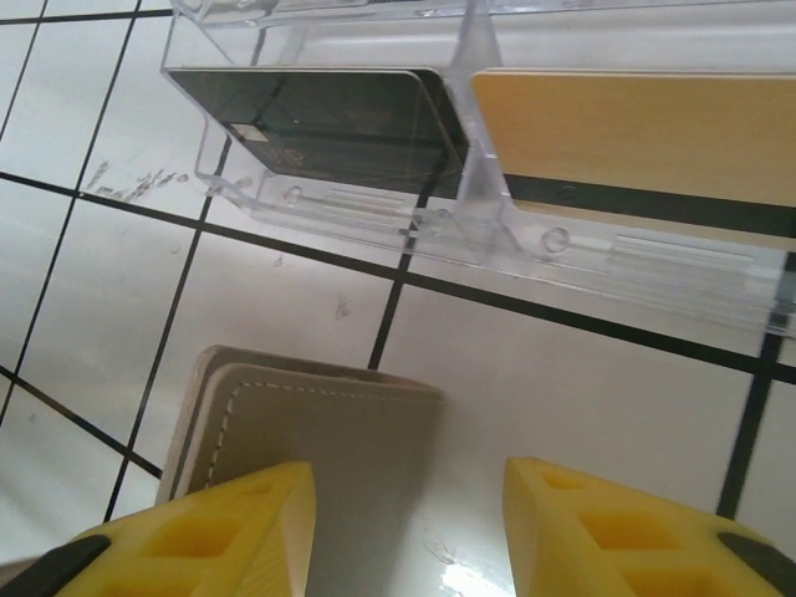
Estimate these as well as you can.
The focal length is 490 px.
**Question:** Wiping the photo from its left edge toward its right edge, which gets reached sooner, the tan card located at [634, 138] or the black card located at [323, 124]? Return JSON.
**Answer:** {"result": "the black card"}

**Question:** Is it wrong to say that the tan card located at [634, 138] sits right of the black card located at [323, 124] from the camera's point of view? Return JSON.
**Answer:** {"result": "no"}

